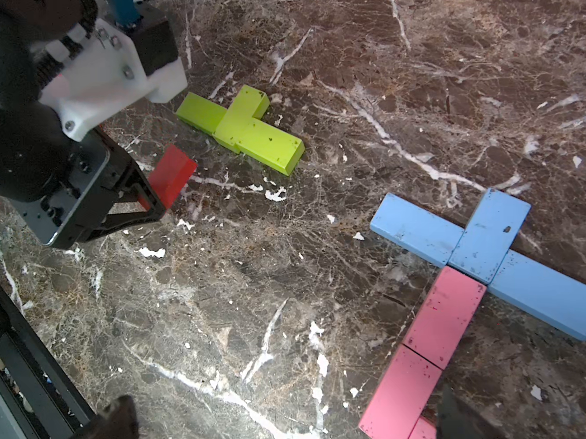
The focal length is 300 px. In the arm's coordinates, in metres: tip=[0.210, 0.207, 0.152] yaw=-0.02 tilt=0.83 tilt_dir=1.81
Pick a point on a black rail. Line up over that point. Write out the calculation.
Black rail: pixel (1, 317)
Spot straight below the gripper: (334, 375)
Offset right in the picture ≈ -0.359 m
Offset up in the picture ≈ 0.044 m
Picture right, in the arm's axes = (cos(yaw), sin(yaw)) = (cos(-0.02), sin(-0.02)) = (1.000, -0.020)
Picture up, in the arm's axes = (-sin(yaw), cos(yaw)) = (0.020, 1.000)
Move = offset right * picture right + offset up * picture up = -0.359 * (1.000, -0.020) + 0.044 * (0.020, 1.000) = (-0.358, 0.051) m
Target = tip + move = (0.210, 0.207) + (-0.358, 0.051) = (-0.148, 0.258) m
Distance to move = sqrt((-0.358)^2 + 0.051^2) = 0.362 m
Already lined up (within 0.02 m)? 0.362 >= 0.02, so no
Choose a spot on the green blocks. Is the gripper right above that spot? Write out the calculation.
Green blocks: pixel (240, 127)
Spot straight below the gripper: (334, 375)
Offset right in the picture ≈ -0.080 m
Offset up in the picture ≈ 0.207 m
Picture right, in the arm's axes = (cos(yaw), sin(yaw)) = (cos(-0.02), sin(-0.02)) = (1.000, -0.020)
Picture up, in the arm's axes = (-sin(yaw), cos(yaw)) = (0.020, 1.000)
Move = offset right * picture right + offset up * picture up = -0.080 * (1.000, -0.020) + 0.207 * (0.020, 1.000) = (-0.076, 0.209) m
Target = tip + move = (0.210, 0.207) + (-0.076, 0.209) = (0.134, 0.416) m
Distance to move = sqrt((-0.076)^2 + 0.209^2) = 0.222 m
Lined up (within 0.02 m)? 0.222 >= 0.02, so no
